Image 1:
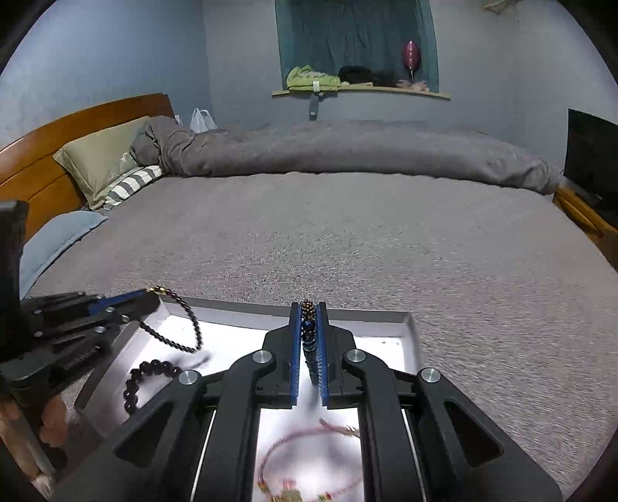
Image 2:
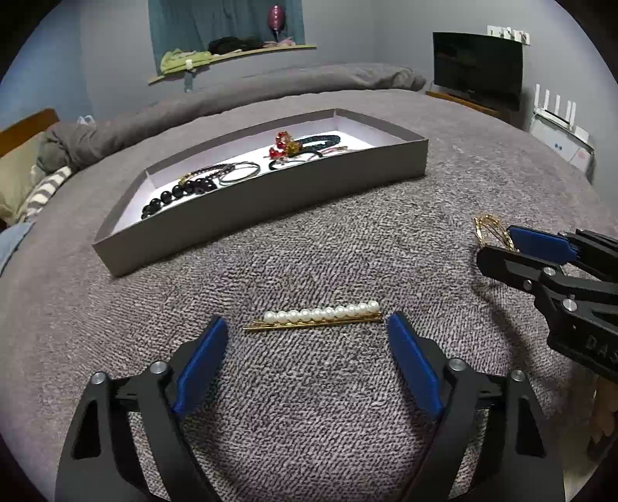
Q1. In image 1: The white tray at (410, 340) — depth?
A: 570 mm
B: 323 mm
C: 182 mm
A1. C

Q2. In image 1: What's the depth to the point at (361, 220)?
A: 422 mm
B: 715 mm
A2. A

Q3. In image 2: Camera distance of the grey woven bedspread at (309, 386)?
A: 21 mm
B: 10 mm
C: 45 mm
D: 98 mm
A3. D

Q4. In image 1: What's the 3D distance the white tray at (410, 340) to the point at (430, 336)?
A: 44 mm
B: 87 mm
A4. A

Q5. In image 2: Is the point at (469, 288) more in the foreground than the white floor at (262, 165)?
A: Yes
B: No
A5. A

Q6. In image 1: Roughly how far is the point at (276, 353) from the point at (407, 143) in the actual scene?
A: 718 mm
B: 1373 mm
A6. A

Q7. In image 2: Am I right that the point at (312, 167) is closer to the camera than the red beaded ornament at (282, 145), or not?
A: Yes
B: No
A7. A

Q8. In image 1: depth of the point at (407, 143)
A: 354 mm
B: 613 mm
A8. B

